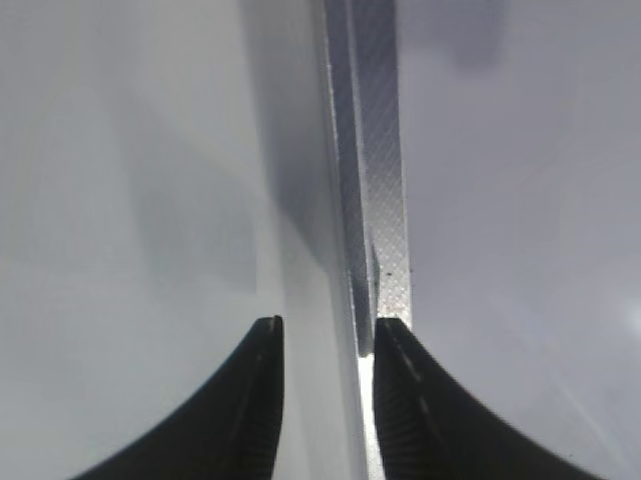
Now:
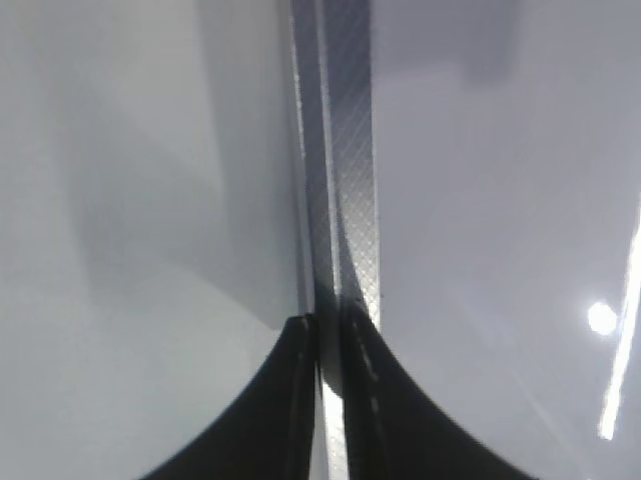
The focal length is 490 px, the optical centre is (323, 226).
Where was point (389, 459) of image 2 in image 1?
on the gripper
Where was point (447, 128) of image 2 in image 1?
[466, 120]
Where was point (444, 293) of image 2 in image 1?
[467, 274]
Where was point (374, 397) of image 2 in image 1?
on the gripper
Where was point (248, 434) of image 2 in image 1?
on the gripper
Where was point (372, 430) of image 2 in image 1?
on the gripper
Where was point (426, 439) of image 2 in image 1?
on the gripper
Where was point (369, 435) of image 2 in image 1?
on the gripper
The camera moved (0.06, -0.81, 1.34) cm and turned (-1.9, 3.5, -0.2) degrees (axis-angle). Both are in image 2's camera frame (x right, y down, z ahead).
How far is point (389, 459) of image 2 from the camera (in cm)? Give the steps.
Match in image 1: it moves with the camera, so can't triangulate
Estimated depth ≈ 6.5 cm
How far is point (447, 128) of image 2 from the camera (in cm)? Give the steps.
Match in image 1: (466, 120)
Lens distortion: small
Without the rotation = (466, 120) rotated by (1.9, -3.5, 0.2) degrees = (435, 105)
Disparity in y = 105 - 128 = -23 px
Pixels from centre = 105 - 226 = -121 px
Depth = (focal length × move down - pixels from centre × move ahead) / disparity = (490 × (-0.81) - (-121) × 1.34) / (-23) = (-396.9 - (-162.14)) / (-23) = -234.76 / (-23) = 10.2 cm
